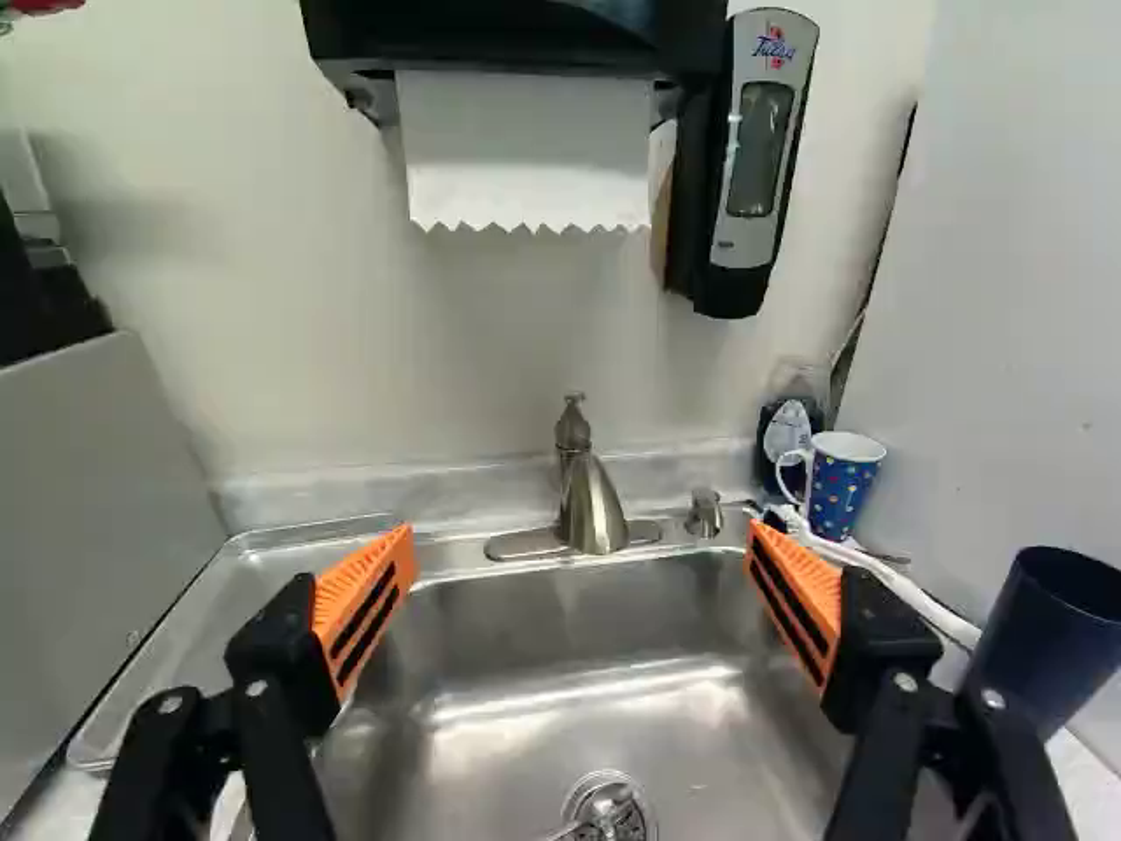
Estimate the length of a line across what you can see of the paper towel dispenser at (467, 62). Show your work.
Physical span: about 29.0 cm
Edge pixels: (317, 62), (719, 62)
Span in pixels = 719 - 317 = 402 px
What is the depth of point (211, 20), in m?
0.392
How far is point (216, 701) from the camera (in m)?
0.104
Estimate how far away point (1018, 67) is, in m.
0.373
